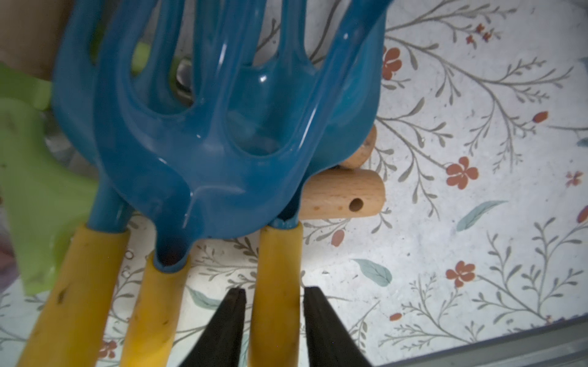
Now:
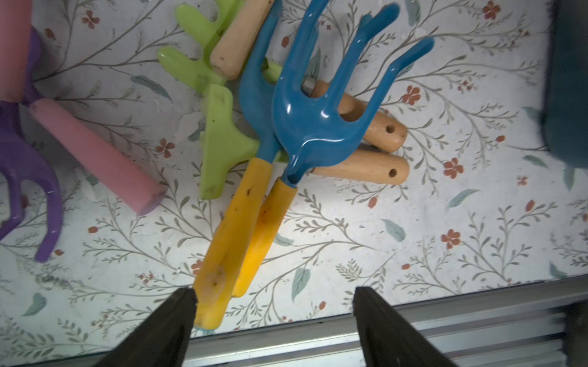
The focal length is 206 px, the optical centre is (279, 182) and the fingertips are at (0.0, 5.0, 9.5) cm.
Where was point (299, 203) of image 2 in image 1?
[227, 251]
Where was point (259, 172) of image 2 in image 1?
[84, 256]
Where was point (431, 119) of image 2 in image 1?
[422, 100]
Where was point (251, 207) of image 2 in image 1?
[64, 323]
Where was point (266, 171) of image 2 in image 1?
[107, 250]
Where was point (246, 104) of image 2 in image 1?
[70, 123]
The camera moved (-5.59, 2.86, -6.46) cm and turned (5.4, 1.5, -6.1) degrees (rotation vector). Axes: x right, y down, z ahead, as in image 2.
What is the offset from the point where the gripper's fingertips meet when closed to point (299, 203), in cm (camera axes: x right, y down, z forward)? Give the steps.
In image 1: (227, 251)
Lens distortion: small
Without the rotation = (227, 251) rotated by (-5.4, -1.5, 6.1) degrees = (211, 267)
Shift in x = 211 - 299 = -88 px
Pixels from centre = 211 - 279 = -68 px
Depth = (focal length · move right - pixels from centre · move ahead) / shift = (206 · (-5.59) - (-68) · (-6.46)) / (-88) = (-1151.54 - 439.28) / (-88) = -1590.82 / (-88) = 18.1 cm
Right of the camera ≈ 1.8 cm
Down from the camera ≈ 1.7 cm
From the fingertips = (right, down, depth) - fingertips = (1.8, 1.7, 18.1) - (0.0, 5.0, 9.5) = (1.8, -3.3, 8.6) cm
Between the fingers? no
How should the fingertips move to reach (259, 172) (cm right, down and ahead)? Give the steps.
In image 1: (84, 256)
Lens distortion: small
Without the rotation = (84, 256) rotated by (-5.4, -1.5, 6.1) degrees = (58, 258)
Shift in x = 58 - 259 = -201 px
Pixels from centre = 58 - 279 = -221 px
Depth = (focal length · move right - pixels from centre · move ahead) / shift = (206 · (-5.59) - (-221) · (-6.46)) / (-201) = (-1151.54 - 1427.66) / (-201) = -2579.2 / (-201) = 12.8 cm
Right of the camera = (x - centre x) · depth / focal length = (259 - 279) · 12.8 / 206 = -1.2 cm
Down from the camera = (y - centre y) · depth / focal length = (172 - 182) · 12.8 / 206 = -0.6 cm
From the fingertips = (right, down, depth) - fingertips = (-1.2, -0.6, 12.8) - (0.0, 5.0, 9.5) = (-1.2, -5.6, 3.3) cm
Between the fingers? no
